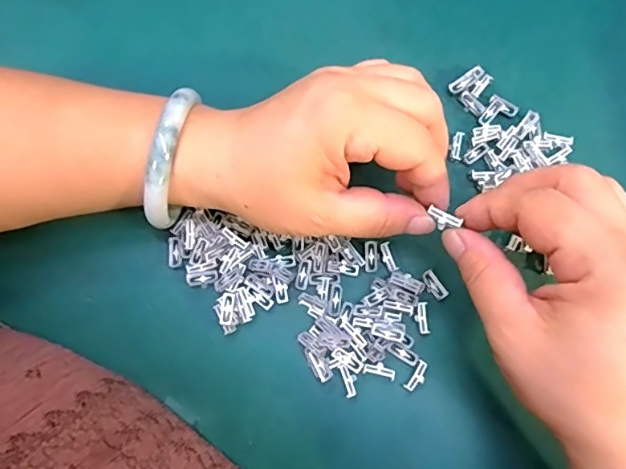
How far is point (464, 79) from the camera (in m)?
0.289
